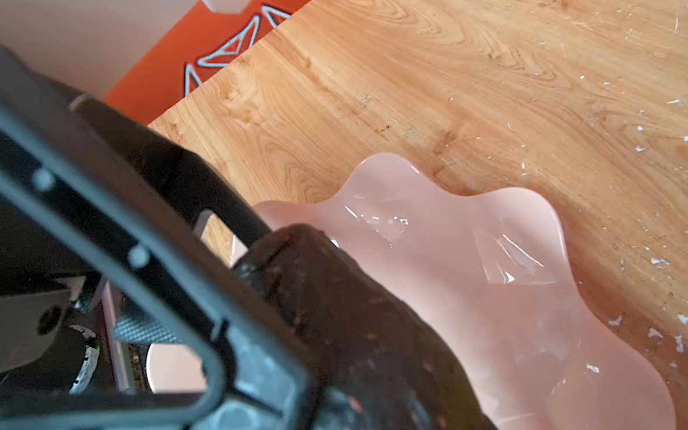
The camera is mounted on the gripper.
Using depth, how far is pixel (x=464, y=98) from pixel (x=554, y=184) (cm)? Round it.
11

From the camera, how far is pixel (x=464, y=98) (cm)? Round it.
35

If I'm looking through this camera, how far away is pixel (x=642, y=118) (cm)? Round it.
28

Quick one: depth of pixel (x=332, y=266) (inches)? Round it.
3

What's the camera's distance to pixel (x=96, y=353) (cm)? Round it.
33

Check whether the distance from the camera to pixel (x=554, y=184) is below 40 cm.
Yes

